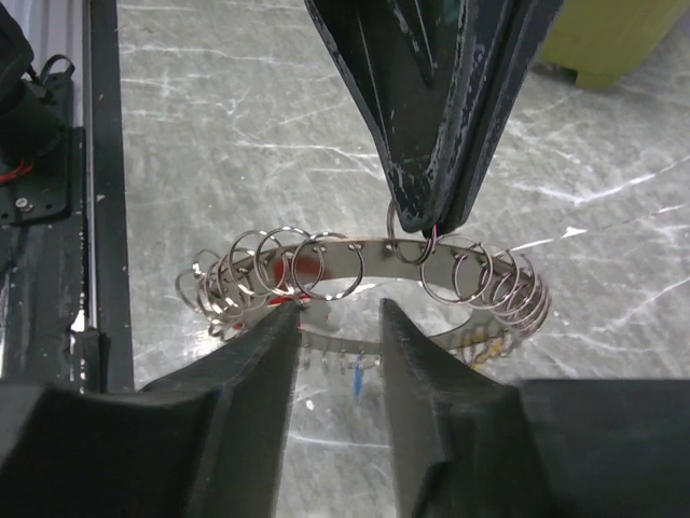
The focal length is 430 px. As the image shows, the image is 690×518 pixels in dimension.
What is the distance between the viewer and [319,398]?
0.338 m

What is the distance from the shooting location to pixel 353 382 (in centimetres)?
34.4

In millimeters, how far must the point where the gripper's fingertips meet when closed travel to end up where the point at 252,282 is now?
31

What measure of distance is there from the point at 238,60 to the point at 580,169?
413mm

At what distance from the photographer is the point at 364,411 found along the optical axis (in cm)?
33.4

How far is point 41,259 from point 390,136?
0.406 metres

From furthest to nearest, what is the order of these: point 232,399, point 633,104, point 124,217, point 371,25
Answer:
point 633,104 > point 124,217 > point 371,25 > point 232,399

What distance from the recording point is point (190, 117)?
0.472 meters

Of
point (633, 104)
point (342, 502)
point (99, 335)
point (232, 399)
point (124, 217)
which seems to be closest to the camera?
point (232, 399)

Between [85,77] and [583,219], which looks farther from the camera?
[85,77]

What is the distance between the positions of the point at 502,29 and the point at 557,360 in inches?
12.97

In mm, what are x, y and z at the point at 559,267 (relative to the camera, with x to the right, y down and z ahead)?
(192, 9, 393)

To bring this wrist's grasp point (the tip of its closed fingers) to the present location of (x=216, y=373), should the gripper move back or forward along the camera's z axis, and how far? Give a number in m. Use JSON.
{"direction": "back", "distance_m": 0.066}

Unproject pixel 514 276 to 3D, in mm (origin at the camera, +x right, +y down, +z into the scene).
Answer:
(54, 7, 142)

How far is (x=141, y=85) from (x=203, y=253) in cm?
24.7

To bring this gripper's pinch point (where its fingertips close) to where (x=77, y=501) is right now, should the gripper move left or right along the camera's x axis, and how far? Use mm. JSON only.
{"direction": "left", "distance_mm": 20}

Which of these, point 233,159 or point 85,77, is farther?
point 85,77

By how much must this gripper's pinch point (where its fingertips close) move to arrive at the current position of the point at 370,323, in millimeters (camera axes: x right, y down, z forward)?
(20, 39, 217)

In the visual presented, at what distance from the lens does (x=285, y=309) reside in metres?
0.134

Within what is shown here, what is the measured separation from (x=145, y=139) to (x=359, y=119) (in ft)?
0.771

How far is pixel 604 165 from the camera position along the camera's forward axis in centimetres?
44.8

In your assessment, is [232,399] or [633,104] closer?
[232,399]

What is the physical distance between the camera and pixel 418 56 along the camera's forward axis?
0.331ft

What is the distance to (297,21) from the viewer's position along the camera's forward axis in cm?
54.9

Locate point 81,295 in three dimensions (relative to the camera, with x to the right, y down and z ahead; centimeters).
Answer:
(-24.3, 3.4, 37.5)

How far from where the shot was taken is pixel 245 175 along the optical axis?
0.435 m

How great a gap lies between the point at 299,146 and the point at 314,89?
87mm
